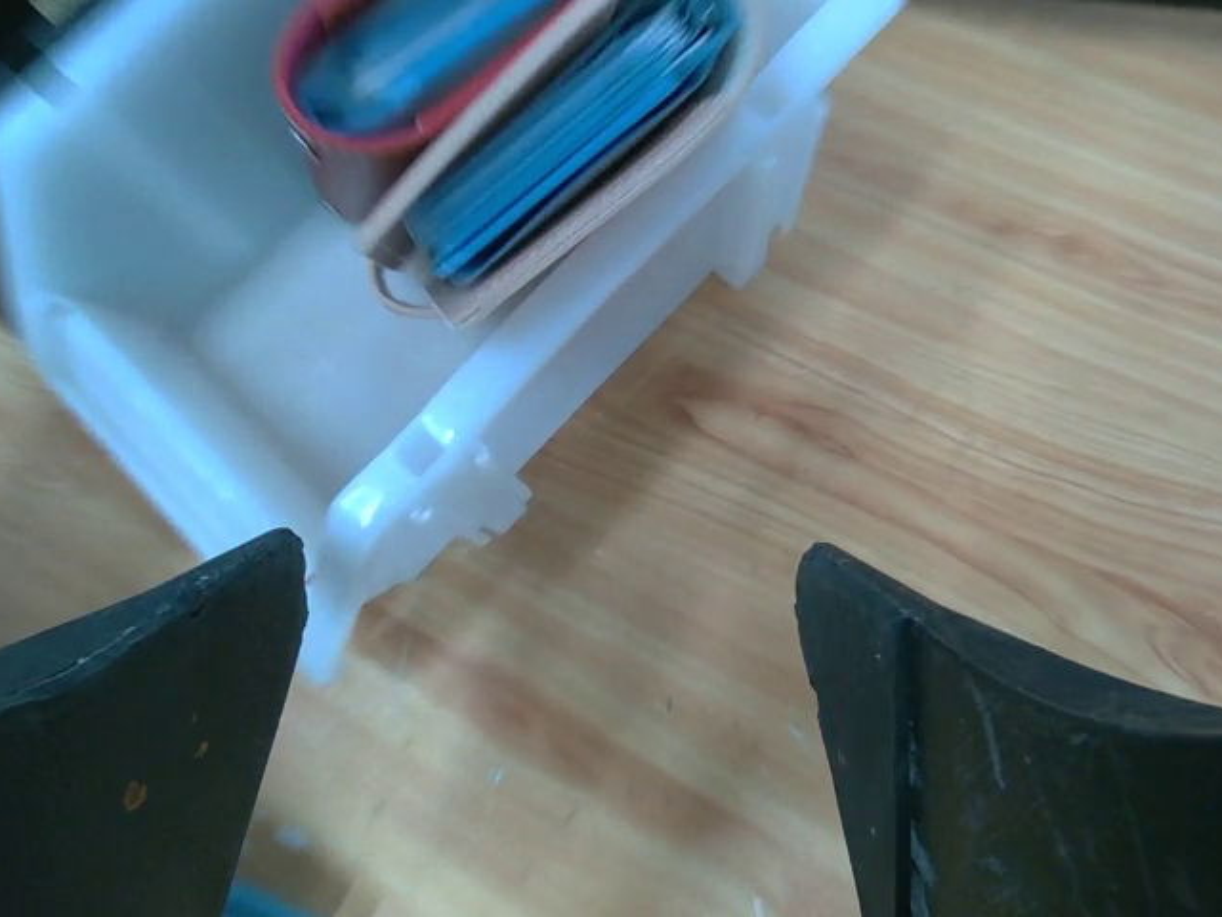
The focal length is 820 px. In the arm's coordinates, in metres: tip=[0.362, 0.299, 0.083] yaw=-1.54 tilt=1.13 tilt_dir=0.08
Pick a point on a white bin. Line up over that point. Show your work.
White bin: pixel (306, 411)
Spot straight below the gripper: (588, 586)
Error right in the image ~ -0.078 m
Error up in the image ~ 0.048 m
Image right, in the arm's axes = (cos(yaw), sin(yaw)) = (cos(-1.54), sin(-1.54)) = (0.031, -1.000)
Image up, in the arm's axes = (-sin(yaw), cos(yaw)) = (1.000, 0.031)
Move = error right * image right + error up * image up = -0.078 * (0.031, -1.000) + 0.048 * (1.000, 0.031) = (0.046, 0.079) m
Target = tip + move = (0.362, 0.299) + (0.046, 0.079) = (0.408, 0.378) m
Distance to move = sqrt(0.046**2 + 0.079**2) = 0.091 m
Already lined up (within 0.02 m)? 0.091 >= 0.02, so no
